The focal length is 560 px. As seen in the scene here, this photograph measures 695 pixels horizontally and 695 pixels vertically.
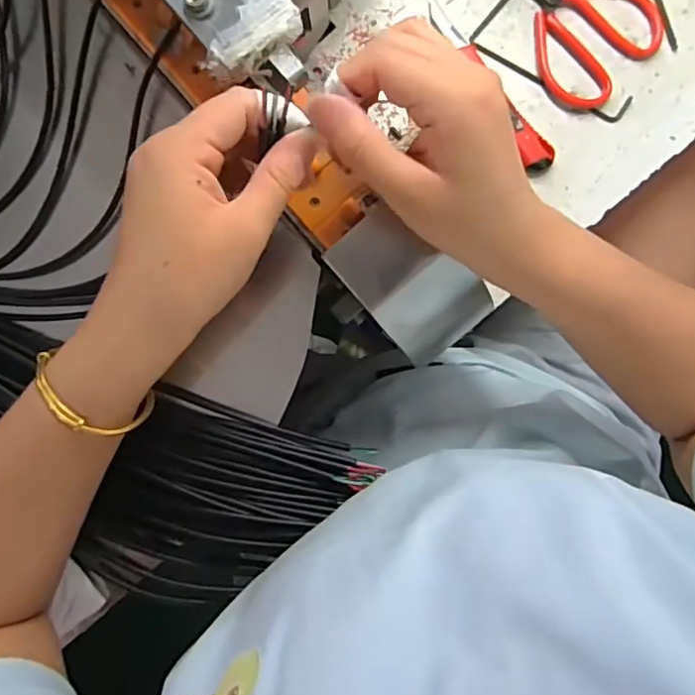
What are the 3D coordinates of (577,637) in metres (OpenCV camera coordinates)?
(0.078, 0.098, 0.206)

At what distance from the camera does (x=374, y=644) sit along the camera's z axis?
22.3 cm

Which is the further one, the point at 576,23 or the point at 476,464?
the point at 576,23

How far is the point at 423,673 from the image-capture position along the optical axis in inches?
8.39

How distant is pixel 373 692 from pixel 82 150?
1.052 feet

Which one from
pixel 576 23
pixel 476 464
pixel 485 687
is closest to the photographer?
pixel 485 687

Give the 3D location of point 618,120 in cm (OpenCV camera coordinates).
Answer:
(20.8, -17.7, 43.0)

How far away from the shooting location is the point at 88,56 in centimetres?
31.4

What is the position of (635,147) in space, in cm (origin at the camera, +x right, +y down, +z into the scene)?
(22.0, -15.6, 43.2)

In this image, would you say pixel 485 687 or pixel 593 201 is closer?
pixel 485 687

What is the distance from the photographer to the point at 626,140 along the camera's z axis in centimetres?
43.1

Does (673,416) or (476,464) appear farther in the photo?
(673,416)

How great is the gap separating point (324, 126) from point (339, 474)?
197 millimetres

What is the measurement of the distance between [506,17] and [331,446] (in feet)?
1.144

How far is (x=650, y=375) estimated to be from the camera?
1.025 ft

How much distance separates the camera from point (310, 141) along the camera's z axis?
244 mm

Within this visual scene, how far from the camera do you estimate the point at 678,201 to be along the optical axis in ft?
1.748

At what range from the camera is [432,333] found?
33.9cm

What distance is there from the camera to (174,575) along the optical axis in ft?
1.160

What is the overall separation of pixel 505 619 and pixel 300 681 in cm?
7.8

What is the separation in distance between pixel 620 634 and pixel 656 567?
3.3 centimetres

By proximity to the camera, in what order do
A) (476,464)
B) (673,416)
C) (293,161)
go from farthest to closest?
(673,416)
(476,464)
(293,161)

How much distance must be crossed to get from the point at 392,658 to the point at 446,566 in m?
0.041
